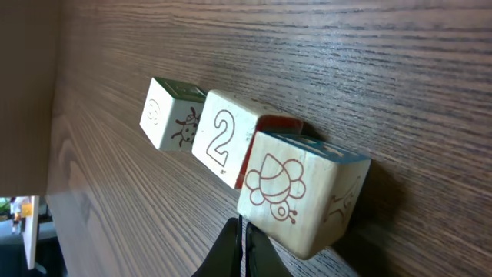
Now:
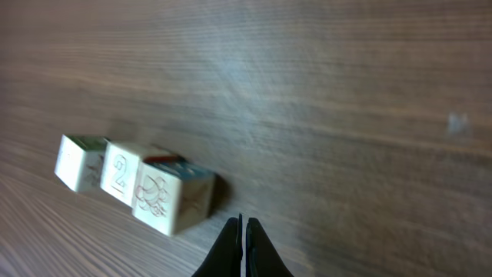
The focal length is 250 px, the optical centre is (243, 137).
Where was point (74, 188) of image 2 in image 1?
[159, 146]
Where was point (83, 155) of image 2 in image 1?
[173, 106]
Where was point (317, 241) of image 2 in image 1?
out of view
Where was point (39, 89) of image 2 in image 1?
[131, 29]
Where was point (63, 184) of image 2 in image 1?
[147, 138]
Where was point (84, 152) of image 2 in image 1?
[175, 102]
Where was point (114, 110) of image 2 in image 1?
[212, 52]
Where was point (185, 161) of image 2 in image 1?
[317, 134]
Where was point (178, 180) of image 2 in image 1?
[332, 166]
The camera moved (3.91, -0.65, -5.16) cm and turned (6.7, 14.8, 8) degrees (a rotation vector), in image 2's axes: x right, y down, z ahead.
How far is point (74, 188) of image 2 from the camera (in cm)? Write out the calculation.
Match in image 1: (159, 146)
Lens distortion: small
Corrected for the turn = (159, 146) rotated by (-6.7, -14.8, -8) degrees = (81, 197)
Disparity in y = 197 - 188 = 9 px, too small to triangulate
Estimated depth ≈ 16.5 cm
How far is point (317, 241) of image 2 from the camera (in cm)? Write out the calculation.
Match in image 1: out of view, so can't triangulate
Estimated depth ≈ 11.5 cm
